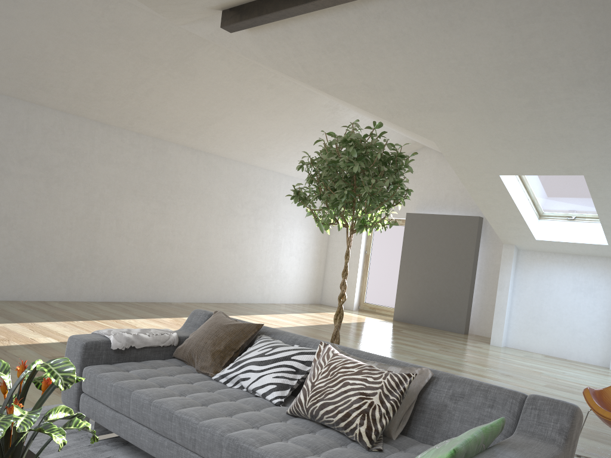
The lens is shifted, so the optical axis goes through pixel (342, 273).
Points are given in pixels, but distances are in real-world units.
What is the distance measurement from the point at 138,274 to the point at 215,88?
10.9 ft

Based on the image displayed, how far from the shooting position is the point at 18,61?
6.49 m

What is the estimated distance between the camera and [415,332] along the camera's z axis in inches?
370

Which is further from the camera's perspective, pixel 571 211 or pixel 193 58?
pixel 571 211

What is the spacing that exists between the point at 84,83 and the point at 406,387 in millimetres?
6875

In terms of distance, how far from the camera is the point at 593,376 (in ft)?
23.2

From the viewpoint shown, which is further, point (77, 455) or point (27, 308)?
point (27, 308)

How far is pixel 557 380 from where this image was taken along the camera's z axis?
6.38 m

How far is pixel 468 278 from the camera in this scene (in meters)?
10.00

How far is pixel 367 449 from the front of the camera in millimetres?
2104

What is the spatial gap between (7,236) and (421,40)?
19.8 ft

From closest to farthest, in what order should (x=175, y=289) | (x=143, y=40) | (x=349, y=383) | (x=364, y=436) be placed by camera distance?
(x=364, y=436), (x=349, y=383), (x=143, y=40), (x=175, y=289)

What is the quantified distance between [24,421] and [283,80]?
7.36 m

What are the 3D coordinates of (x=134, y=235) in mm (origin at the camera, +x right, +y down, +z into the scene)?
(-3428, -622, 8745)

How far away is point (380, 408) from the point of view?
2190 mm

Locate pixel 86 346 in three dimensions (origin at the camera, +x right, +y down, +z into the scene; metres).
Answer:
(-1.40, 0.40, 2.90)

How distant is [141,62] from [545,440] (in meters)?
6.83

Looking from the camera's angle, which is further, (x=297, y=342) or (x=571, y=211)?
(x=571, y=211)

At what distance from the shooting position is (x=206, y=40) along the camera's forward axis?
22.0 feet

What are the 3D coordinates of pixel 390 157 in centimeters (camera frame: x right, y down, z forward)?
(30, -73, 333)

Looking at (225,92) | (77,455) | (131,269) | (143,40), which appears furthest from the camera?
(131,269)

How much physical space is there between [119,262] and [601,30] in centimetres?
736

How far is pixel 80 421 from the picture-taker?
1.47m
